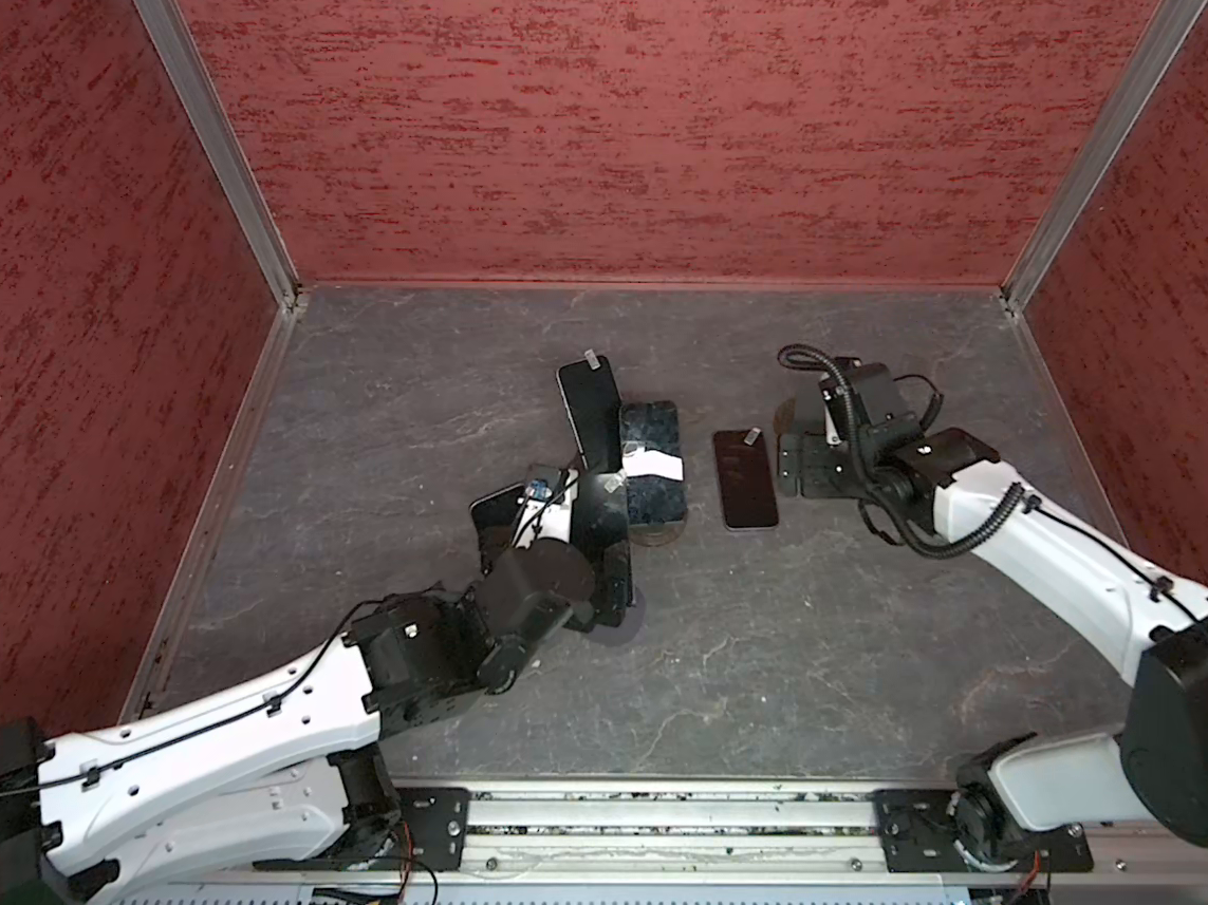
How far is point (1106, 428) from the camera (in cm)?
105.8
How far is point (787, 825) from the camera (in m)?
0.77
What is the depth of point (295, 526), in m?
0.96
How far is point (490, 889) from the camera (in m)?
0.73
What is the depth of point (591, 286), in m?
1.25
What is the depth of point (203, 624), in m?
0.89
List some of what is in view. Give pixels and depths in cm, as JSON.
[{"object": "pink edged phone", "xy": [745, 465], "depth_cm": 102.2}]
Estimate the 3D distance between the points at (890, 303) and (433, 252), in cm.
73.4
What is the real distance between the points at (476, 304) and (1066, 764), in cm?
93.4
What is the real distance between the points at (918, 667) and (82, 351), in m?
0.97
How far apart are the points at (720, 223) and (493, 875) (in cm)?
87.0
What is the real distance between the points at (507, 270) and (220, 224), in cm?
42.0
